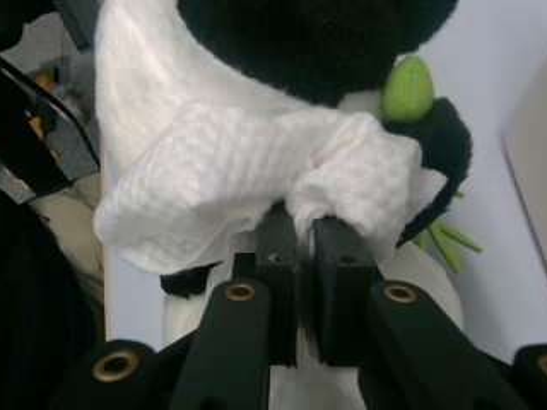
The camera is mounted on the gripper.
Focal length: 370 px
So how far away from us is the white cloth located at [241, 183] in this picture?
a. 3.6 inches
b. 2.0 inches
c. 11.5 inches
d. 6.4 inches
a
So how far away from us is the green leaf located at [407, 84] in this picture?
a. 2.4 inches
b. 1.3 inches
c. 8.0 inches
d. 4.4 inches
d
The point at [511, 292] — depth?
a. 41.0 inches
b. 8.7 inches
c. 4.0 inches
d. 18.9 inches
b
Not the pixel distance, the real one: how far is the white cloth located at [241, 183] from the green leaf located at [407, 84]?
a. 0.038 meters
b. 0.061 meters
b
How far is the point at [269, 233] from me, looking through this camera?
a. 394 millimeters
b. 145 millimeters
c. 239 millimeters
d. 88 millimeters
d
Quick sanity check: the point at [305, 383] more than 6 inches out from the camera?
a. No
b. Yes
a
